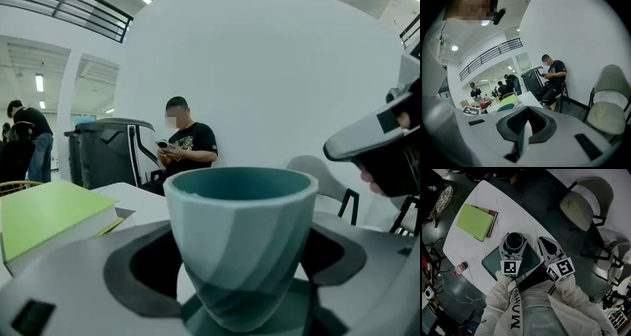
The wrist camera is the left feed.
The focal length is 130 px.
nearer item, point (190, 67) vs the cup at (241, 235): cup at (241, 235)
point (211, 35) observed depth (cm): 99.7
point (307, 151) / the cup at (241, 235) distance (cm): 101.7
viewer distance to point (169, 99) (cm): 136.1
